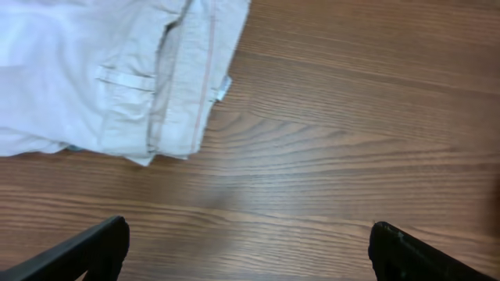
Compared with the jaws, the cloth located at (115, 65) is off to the left.
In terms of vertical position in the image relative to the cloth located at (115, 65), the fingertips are further down.
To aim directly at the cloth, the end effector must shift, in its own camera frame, up.
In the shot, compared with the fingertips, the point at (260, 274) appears lower.
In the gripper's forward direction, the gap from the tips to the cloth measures 6.9 inches.
